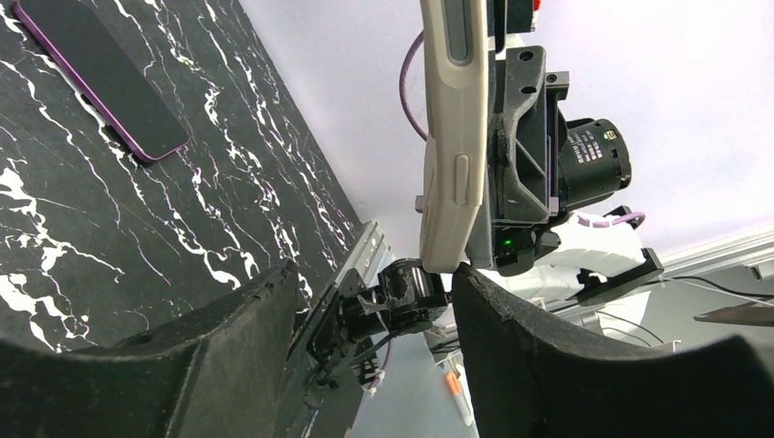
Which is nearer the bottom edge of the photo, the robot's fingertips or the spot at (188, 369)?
The spot at (188, 369)
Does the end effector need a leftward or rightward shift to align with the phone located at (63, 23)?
Left
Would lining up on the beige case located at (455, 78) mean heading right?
Yes
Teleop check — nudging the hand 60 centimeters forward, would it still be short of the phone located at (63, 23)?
No
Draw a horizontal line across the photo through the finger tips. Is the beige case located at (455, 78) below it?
No
